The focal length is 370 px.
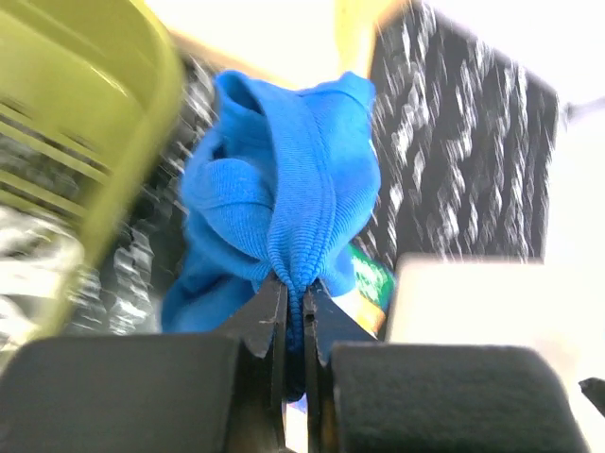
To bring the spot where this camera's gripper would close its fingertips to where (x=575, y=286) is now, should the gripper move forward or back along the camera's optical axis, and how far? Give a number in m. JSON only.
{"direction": "forward", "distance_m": 0.204}

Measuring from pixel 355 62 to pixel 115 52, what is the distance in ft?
1.039

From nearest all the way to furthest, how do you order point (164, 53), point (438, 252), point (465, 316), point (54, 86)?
point (164, 53) < point (54, 86) < point (465, 316) < point (438, 252)

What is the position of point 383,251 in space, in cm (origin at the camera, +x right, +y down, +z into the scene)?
(12.3, 3.4, 57.3)

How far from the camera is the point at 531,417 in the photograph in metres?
0.030

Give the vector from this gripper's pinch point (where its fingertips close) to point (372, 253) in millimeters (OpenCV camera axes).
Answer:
(107, 17, 415)

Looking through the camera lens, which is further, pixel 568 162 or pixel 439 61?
pixel 568 162

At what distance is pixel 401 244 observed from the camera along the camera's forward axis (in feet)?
1.933

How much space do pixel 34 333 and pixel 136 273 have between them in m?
0.118

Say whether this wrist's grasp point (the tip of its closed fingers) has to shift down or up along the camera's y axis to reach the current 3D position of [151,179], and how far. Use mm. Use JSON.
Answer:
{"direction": "up", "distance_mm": 79}

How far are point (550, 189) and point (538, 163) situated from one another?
0.064 m

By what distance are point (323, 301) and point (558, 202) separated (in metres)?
0.873

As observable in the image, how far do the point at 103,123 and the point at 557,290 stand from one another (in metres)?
0.504

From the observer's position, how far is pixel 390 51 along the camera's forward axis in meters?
0.608

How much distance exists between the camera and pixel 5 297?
0.309 metres

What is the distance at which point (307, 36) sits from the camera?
533mm

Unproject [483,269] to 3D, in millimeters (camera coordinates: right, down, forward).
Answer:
(222, 49, 453)

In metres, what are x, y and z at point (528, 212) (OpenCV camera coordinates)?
(0.454, -0.035, 0.737)

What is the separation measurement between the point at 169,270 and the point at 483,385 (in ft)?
1.451

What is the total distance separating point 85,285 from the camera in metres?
0.398

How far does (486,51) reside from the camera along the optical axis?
2.300 ft

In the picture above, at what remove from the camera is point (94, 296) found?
40.1cm

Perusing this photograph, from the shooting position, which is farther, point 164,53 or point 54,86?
point 54,86

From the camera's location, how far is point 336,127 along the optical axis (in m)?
0.165

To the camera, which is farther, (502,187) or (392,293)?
(502,187)

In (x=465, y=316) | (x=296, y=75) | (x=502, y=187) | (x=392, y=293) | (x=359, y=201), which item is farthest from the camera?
(x=502, y=187)

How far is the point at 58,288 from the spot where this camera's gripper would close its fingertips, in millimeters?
291
